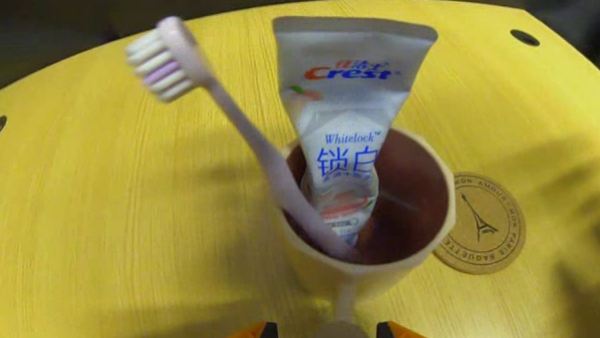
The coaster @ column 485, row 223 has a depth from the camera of 20.9 centimeters.
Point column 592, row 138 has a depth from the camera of 25.8 centimeters.
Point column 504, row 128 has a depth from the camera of 26.5 centimeters.
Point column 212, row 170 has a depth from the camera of 24.6 centimeters.
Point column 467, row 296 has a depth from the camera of 17.9 centimeters.
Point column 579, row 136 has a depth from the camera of 25.9 centimeters.
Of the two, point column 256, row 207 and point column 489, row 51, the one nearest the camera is point column 256, row 207.
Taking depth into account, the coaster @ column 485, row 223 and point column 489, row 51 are 28.6 centimeters apart.
